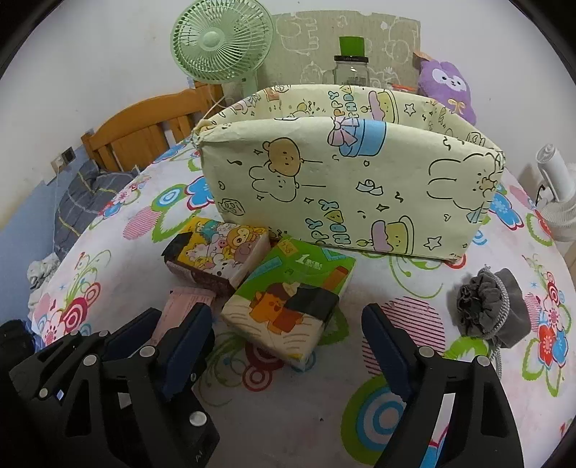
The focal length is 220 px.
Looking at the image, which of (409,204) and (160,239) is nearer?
(409,204)

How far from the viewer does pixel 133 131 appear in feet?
2.19

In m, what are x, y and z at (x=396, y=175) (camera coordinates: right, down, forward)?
(0.058, -0.038, 0.103)

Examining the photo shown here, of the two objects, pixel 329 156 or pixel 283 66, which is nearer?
pixel 329 156

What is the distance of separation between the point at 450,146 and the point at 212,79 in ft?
1.49

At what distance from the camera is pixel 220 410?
9.8cm

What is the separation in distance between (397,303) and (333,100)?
0.21 meters

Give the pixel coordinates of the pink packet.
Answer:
(176, 311)

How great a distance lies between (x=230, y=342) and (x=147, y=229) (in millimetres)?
172

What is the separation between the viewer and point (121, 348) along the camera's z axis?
95mm

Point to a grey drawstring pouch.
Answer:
(485, 306)

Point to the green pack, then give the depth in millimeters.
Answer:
[288, 302], 112 millimeters

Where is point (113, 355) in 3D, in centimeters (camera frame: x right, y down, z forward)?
(-10.1, 6.4, 8.8)

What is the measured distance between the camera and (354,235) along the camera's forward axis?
0.481ft

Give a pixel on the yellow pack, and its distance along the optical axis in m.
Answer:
[218, 252], 0.150 m

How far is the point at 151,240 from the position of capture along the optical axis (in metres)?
0.20

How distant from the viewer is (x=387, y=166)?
10.1 cm

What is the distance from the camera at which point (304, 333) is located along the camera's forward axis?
101 mm

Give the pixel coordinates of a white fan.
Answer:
[554,201]

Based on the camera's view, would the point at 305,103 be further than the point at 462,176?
Yes

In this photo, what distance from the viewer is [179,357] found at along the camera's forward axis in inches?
2.80

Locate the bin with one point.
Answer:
(345, 187)

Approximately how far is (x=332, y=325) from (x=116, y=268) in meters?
0.22
